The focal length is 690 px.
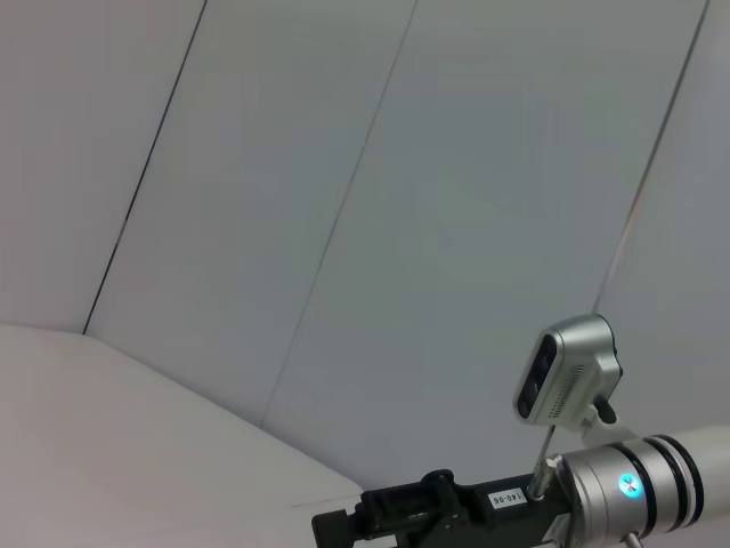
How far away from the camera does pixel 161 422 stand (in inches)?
33.07

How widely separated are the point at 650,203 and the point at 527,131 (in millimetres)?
179

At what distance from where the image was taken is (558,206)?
2.828 ft

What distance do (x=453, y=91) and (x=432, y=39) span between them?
8.9cm

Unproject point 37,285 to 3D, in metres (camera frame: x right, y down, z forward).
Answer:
(-0.487, 0.011, 1.066)

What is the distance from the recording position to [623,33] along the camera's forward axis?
864mm

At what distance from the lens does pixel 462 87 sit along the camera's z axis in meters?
0.95

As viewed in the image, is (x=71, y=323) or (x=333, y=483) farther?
(x=71, y=323)

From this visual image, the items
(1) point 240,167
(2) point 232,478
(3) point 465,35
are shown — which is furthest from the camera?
(1) point 240,167

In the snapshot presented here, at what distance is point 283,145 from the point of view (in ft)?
3.49

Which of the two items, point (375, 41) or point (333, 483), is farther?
point (375, 41)

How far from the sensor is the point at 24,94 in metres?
0.96

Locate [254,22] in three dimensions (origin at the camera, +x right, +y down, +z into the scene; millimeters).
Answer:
(-165, -414, 1129)

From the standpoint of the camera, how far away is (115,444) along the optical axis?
712 mm

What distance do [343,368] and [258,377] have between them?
0.14 m

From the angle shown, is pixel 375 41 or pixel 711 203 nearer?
pixel 711 203

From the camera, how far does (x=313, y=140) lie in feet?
3.42

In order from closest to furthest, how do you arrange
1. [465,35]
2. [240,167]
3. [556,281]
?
[556,281] → [465,35] → [240,167]

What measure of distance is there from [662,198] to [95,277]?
0.86m

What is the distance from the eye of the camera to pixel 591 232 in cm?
84.0

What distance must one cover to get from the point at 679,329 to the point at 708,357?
0.04 meters

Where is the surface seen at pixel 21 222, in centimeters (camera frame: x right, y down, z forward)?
(-48.5, -8.2, 101.2)

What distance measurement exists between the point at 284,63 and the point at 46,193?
1.338 feet
